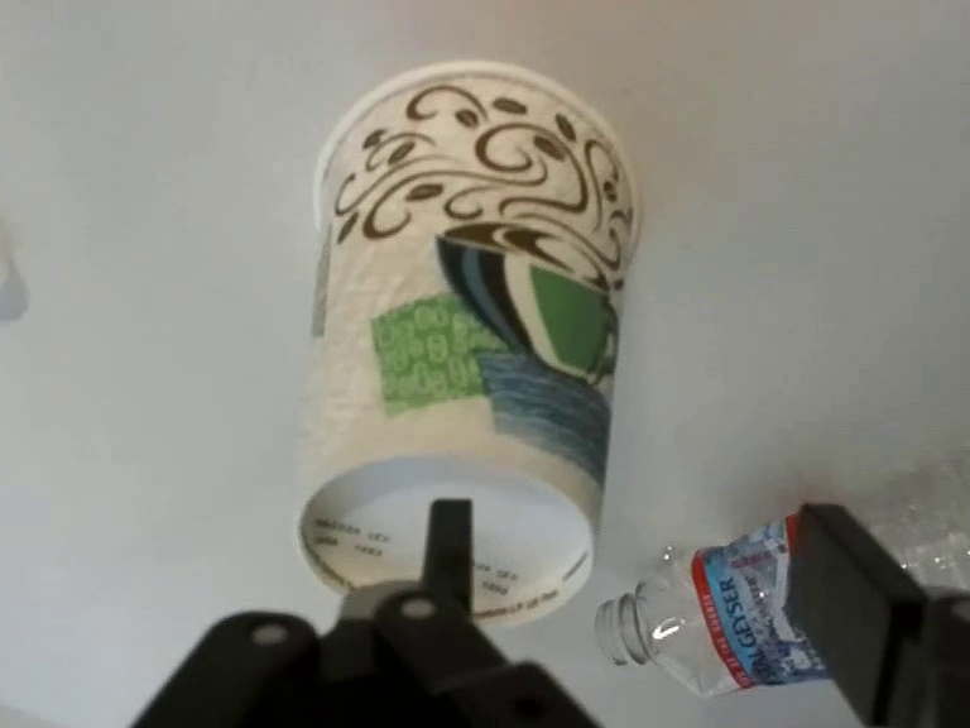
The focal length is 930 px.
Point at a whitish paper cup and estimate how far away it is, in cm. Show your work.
Location: (474, 185)
Edges: (313, 320), (615, 360)
Apparent size = √((615 - 313)² + (360 - 320)²) = 305 px
Physical size ≈ 6.5 cm
Distance = focal length · physical size / apparent size = 930 · 6.5 / 305 = 19.8 cm
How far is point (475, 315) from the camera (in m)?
0.18
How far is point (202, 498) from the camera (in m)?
0.36
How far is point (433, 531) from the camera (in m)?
0.15
